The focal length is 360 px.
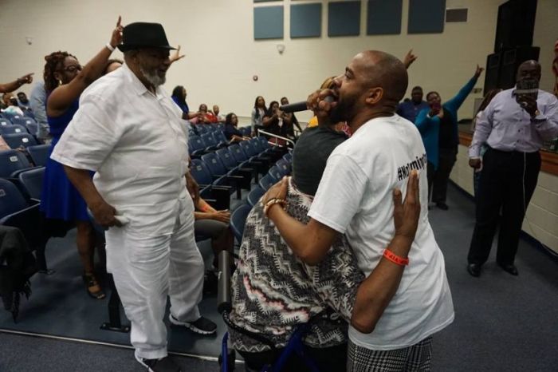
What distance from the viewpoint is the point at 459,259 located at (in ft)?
10.5

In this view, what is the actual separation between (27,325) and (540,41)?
10.6 m

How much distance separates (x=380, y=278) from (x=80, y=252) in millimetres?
2330

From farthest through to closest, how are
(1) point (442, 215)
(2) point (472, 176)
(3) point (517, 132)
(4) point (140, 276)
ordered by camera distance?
(2) point (472, 176) → (1) point (442, 215) → (3) point (517, 132) → (4) point (140, 276)

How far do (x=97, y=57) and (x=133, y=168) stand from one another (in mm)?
717

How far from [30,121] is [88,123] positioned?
286 inches

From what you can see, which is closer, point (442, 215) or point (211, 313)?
point (211, 313)

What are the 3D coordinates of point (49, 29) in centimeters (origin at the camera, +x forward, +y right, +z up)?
(1100, -708, 481)

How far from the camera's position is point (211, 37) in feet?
33.3

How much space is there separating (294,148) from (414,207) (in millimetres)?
361

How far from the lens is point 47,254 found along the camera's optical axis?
10.2 ft

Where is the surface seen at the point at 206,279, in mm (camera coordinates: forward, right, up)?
(2568, -526, -670)

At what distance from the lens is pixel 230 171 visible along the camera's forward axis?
13.6 ft

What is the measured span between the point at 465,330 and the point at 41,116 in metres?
4.53

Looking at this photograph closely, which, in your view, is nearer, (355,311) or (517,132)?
(355,311)

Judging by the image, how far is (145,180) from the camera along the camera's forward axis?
152 cm

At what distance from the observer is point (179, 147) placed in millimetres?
1647

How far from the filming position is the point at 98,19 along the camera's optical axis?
10648mm

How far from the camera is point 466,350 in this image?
201 cm

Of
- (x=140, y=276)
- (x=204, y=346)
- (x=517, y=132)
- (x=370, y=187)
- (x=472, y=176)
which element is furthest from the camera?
(x=472, y=176)

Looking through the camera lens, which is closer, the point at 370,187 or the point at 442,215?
the point at 370,187

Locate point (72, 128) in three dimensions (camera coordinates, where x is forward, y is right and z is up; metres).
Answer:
(1.41, -0.82, 0.23)

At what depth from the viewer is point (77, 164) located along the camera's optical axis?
142cm
